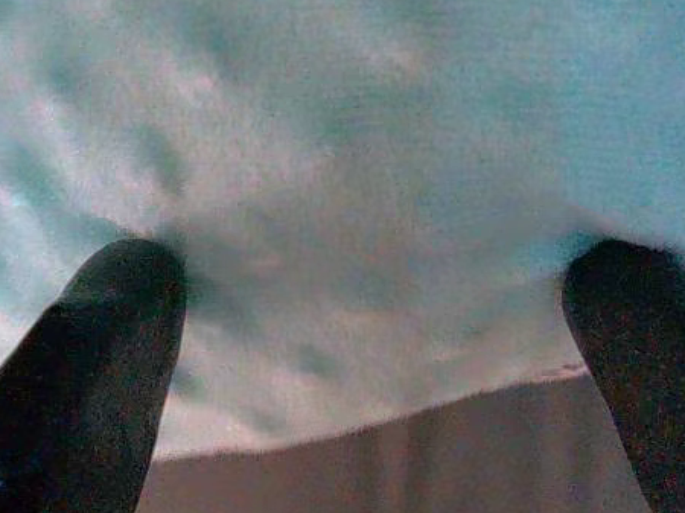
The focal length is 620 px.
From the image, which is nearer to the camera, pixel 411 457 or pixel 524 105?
pixel 524 105

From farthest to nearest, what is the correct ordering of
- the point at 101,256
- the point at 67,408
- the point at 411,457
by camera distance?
the point at 411,457 → the point at 101,256 → the point at 67,408

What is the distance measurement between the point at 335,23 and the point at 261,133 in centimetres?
1.8

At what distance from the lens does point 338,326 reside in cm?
10.2

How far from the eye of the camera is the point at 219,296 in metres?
0.101

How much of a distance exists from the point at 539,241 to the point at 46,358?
0.067m

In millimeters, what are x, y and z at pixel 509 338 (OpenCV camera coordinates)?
(28, 14, 106)

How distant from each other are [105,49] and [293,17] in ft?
0.096

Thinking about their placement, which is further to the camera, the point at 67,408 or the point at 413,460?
the point at 413,460

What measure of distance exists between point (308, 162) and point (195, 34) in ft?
0.074

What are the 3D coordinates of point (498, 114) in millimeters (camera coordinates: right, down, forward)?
(20, -18, 79)

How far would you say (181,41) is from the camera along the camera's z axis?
0.082 meters

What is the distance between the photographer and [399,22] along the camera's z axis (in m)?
0.075

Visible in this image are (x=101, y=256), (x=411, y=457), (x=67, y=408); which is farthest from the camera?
(x=411, y=457)

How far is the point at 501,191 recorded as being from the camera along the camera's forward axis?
85 millimetres

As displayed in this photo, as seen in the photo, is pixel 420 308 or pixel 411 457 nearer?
pixel 420 308

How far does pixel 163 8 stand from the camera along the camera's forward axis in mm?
82

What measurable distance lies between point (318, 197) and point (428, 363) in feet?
0.128

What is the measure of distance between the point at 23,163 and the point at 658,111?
9.7 cm

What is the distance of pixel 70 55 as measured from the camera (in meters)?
0.090

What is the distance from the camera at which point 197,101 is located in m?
0.085

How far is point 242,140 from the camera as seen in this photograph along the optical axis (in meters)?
0.085

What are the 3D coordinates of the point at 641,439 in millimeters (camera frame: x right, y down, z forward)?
(39, 24, 81)
